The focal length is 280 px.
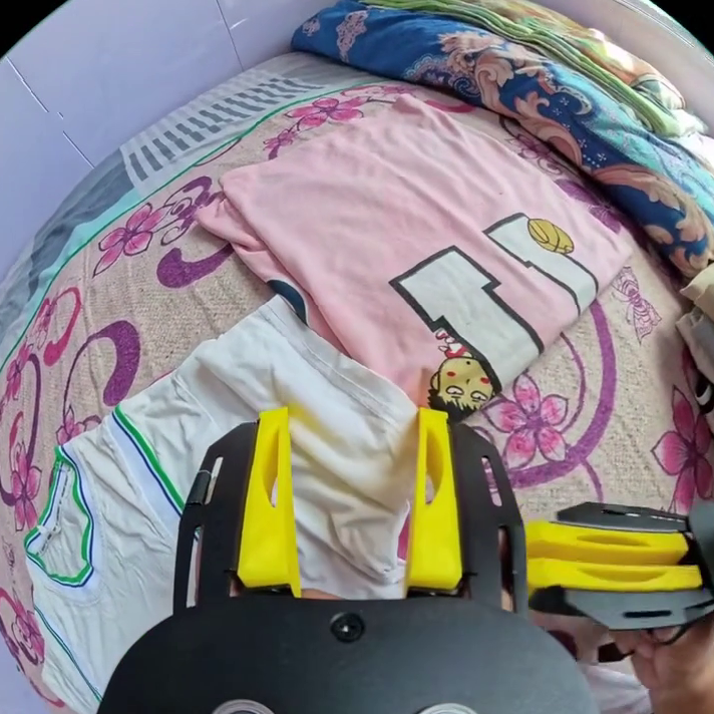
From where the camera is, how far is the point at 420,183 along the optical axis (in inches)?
15.61

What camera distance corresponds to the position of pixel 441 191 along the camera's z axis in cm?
38.6

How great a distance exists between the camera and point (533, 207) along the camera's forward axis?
36.2cm

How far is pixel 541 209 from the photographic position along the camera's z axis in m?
0.360

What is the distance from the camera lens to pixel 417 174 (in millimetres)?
405

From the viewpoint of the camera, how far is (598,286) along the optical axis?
311 mm

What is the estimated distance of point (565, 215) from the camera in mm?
357
